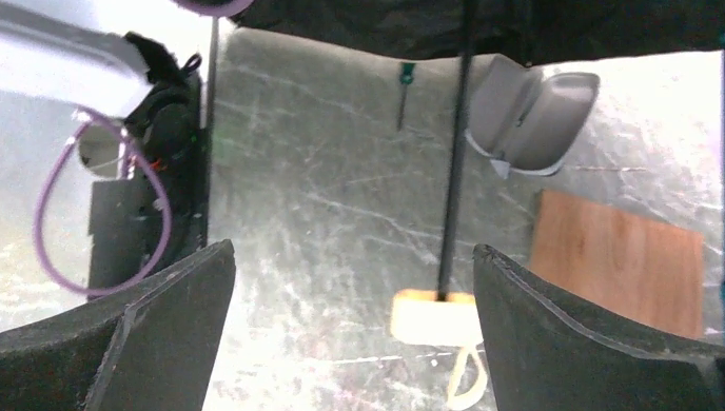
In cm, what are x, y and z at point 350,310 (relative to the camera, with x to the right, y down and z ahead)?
(-1.4, 12.1, 53.0)

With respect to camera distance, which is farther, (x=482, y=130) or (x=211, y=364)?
(x=482, y=130)

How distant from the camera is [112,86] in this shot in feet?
1.30

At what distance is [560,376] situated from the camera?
81 mm

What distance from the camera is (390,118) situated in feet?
2.01

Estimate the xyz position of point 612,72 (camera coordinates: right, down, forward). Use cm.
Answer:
(37.7, -20.1, 67.5)

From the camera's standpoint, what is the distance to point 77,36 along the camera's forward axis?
0.37 metres

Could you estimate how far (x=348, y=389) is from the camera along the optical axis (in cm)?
50.4

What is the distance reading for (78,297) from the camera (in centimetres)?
50.1

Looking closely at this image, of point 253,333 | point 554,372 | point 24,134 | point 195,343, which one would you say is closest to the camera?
point 554,372

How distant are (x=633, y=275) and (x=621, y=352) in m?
0.59

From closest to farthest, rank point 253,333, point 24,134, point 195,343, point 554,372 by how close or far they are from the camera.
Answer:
point 554,372 → point 195,343 → point 253,333 → point 24,134

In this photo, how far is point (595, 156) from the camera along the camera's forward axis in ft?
2.05

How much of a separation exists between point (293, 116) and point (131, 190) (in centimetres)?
21.6

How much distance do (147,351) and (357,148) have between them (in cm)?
51.4

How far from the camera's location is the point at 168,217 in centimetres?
52.3

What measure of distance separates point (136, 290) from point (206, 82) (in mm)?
552

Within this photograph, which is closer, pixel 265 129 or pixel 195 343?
pixel 195 343

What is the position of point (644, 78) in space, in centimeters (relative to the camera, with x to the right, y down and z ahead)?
(42.7, -19.2, 67.7)

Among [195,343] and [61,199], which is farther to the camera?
[61,199]

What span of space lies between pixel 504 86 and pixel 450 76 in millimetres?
80

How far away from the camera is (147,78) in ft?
1.39

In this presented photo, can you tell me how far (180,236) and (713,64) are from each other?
2.672 ft
